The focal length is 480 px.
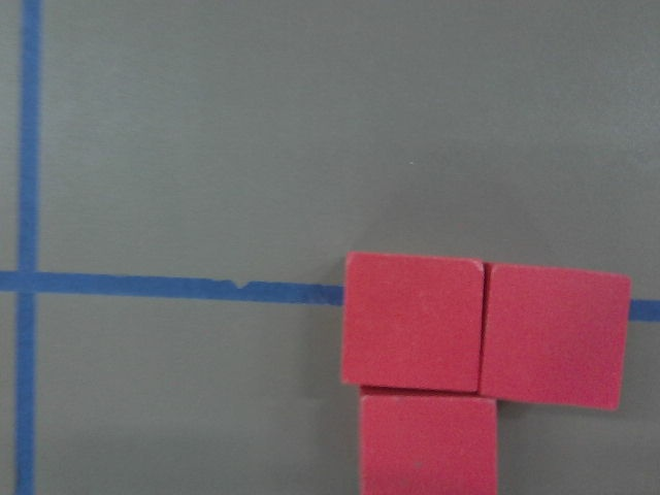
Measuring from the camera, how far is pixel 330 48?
0.663 ft

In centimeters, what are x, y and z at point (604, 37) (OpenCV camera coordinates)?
(11.6, -9.0, 20.2)

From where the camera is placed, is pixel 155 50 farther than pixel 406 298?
Yes

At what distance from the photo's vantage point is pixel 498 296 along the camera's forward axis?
159mm

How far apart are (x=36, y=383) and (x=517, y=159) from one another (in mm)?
226

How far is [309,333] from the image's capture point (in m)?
0.20

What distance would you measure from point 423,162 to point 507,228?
0.05 m

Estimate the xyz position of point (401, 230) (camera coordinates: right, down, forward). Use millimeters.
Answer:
(30, -8, 204)

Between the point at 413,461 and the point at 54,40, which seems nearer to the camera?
the point at 413,461

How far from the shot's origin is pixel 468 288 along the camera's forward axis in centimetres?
15.8

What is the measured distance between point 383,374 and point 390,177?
0.279 ft

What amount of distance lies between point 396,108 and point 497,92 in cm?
4.3

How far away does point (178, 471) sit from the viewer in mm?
206

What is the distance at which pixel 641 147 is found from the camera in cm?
20.3

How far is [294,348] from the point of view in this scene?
205 millimetres

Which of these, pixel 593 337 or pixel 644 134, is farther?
pixel 644 134

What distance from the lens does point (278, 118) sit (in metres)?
0.20

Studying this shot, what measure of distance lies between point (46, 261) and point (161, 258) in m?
0.05

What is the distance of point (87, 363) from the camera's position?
20.4 centimetres

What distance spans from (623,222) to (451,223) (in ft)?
0.24

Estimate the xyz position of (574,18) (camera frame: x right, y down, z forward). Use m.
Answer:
(0.104, -0.098, 0.202)
